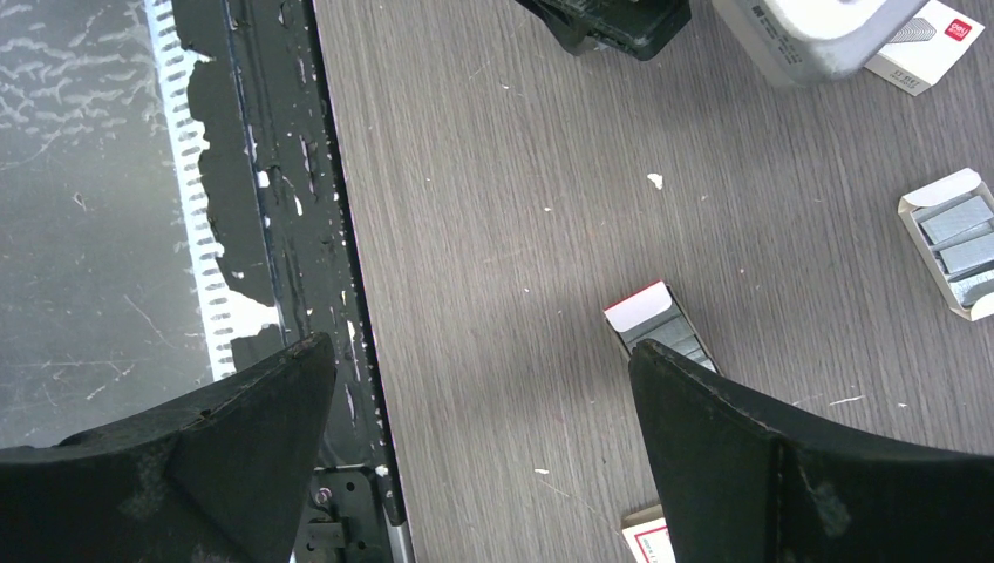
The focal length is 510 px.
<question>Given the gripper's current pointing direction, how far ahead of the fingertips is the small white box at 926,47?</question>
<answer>0.152m</answer>
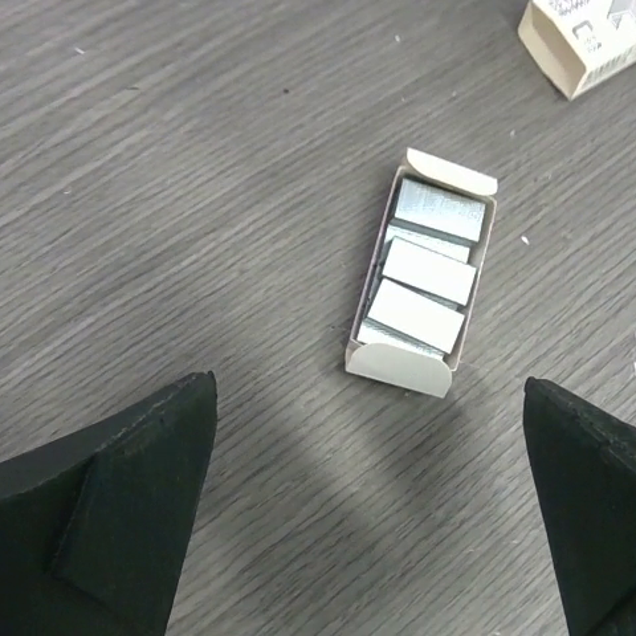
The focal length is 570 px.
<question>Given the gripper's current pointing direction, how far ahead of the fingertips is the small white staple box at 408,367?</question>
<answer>0.009m</answer>
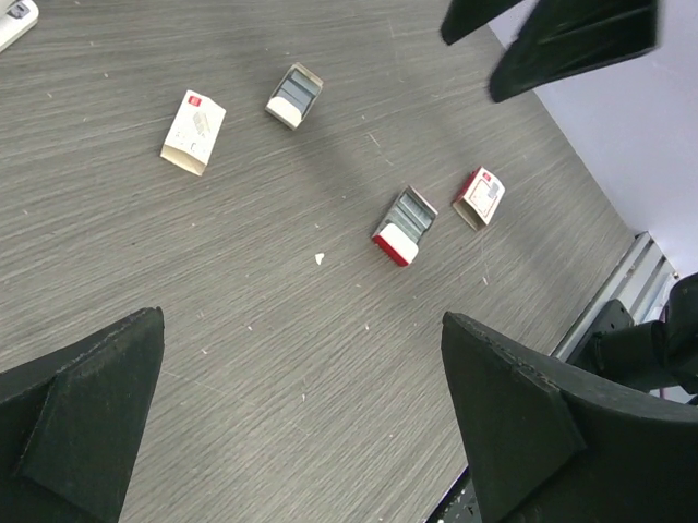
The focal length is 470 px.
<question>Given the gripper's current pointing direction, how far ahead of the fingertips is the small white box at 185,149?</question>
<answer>0.175m</answer>
